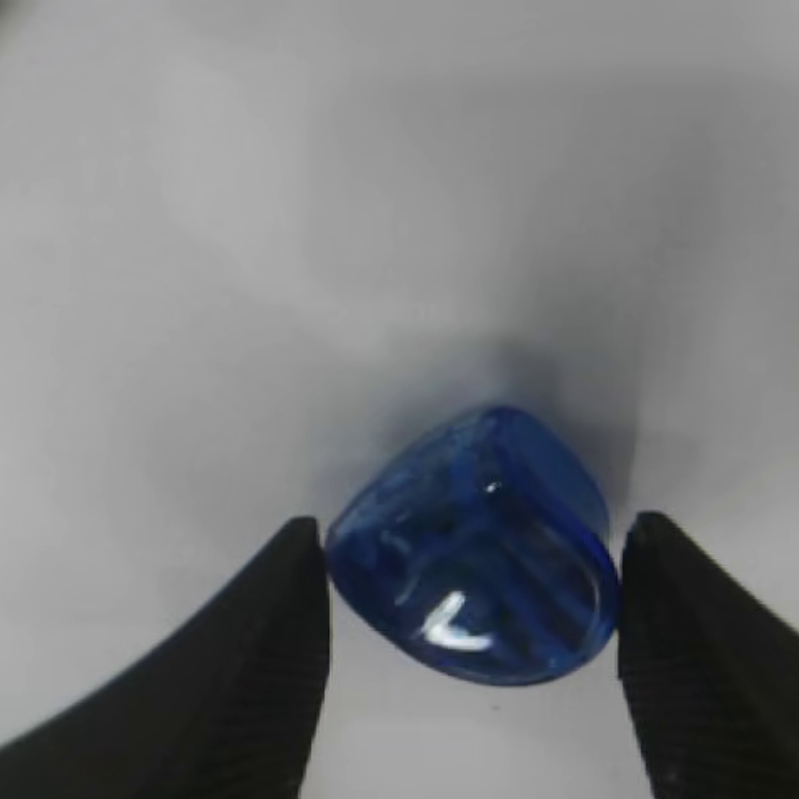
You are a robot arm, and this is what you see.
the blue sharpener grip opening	42 mm.
